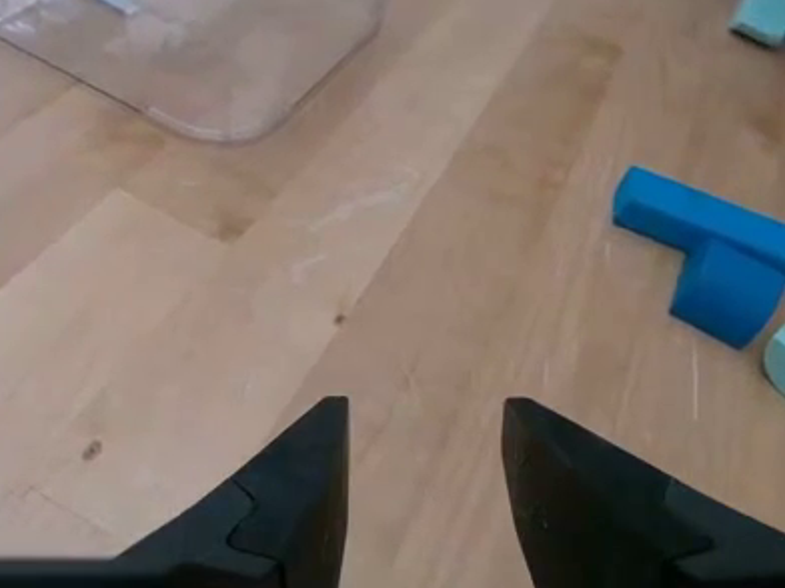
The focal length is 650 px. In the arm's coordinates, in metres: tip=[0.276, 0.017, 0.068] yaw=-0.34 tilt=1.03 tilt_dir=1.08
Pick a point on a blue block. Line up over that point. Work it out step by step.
Blue block: pixel (665, 209)
Where the gripper would land: (330, 571)
Offset right in the picture ~ 0.127 m
Offset up in the picture ~ 0.144 m
Picture right, in the arm's axes = (cos(yaw), sin(yaw)) = (cos(-0.34), sin(-0.34)) = (0.943, -0.333)
Picture up, in the arm's axes = (-sin(yaw), cos(yaw)) = (0.333, 0.943)
Move = offset right * picture right + offset up * picture up = 0.127 * (0.943, -0.333) + 0.144 * (0.333, 0.943) = (0.168, 0.094) m
Goal = tip + move = (0.276, 0.017) + (0.168, 0.094) = (0.444, 0.111) m
Distance to move = sqrt(0.168**2 + 0.094**2) = 0.193 m
Lined up before moving (within 0.02 m)? 0.193 >= 0.02, so no
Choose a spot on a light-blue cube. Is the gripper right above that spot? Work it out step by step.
Light-blue cube: pixel (771, 3)
Where the gripper would land: (330, 571)
Offset right in the picture ~ 0.253 m
Offset up in the picture ~ 0.341 m
Picture right, in the arm's axes = (cos(yaw), sin(yaw)) = (cos(-0.34), sin(-0.34)) = (0.943, -0.333)
Picture up, in the arm's axes = (-sin(yaw), cos(yaw)) = (0.333, 0.943)
Move = offset right * picture right + offset up * picture up = 0.253 * (0.943, -0.333) + 0.341 * (0.333, 0.943) = (0.352, 0.237) m
Goal = tip + move = (0.276, 0.017) + (0.352, 0.237) = (0.628, 0.254) m
Distance to move = sqrt(0.352**2 + 0.237**2) = 0.424 m
Lined up (within 0.02 m)? 0.424 >= 0.02, so no
